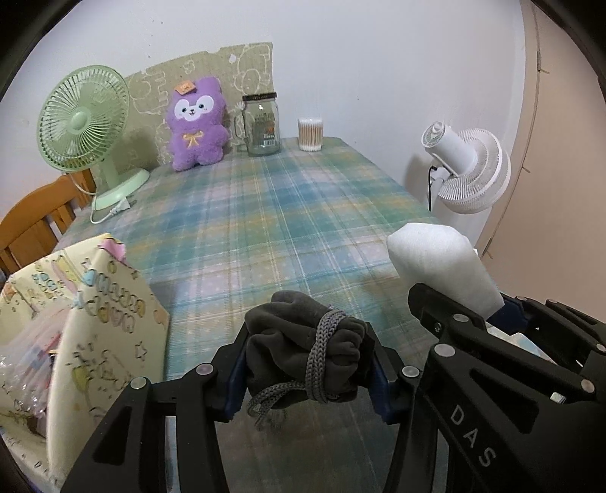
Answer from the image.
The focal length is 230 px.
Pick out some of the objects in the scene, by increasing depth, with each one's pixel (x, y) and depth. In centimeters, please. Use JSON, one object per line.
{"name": "purple plush toy", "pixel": [194, 118], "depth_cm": 38.3}
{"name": "glass mason jar", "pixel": [260, 112], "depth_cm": 39.6}
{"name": "cotton swab container", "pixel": [310, 130], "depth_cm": 44.6}
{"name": "white fan", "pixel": [476, 172], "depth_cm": 48.0}

